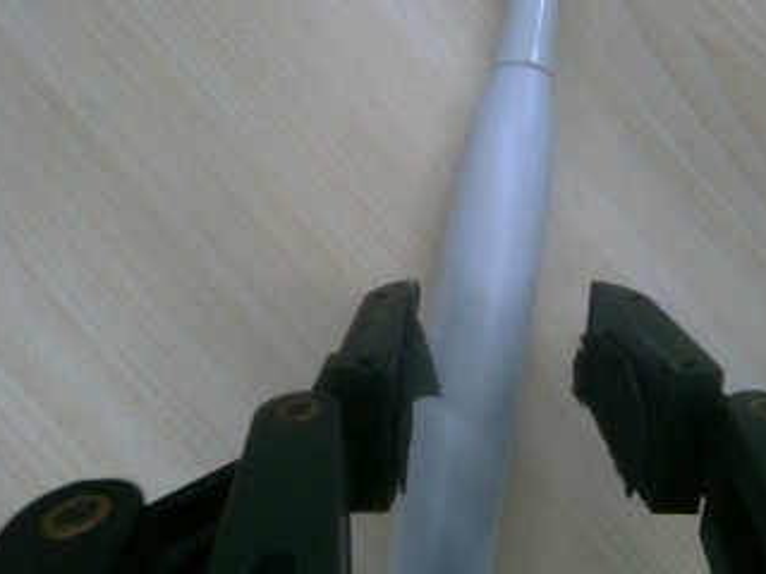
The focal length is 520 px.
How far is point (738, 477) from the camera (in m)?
0.061
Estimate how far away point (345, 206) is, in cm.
14.4
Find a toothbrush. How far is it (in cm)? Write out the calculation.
Position in the image: (482, 316)
Opposite edges: (440, 281), (535, 297)
Apparent span = sqrt((535 - 440)^2 + (297 - 281)^2) = 96 px
Real span: about 2.2 cm
Depth = focal length * real span / apparent span = 520 * 2.2 / 96 = 11.9 cm
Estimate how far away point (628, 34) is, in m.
0.150
